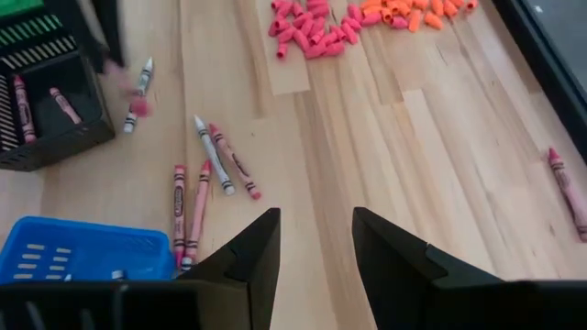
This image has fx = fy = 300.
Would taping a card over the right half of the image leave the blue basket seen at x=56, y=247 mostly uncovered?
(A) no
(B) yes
B
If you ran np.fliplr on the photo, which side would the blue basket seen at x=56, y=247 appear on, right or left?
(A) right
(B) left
A
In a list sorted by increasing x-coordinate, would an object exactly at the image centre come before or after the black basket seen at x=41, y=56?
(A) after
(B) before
A
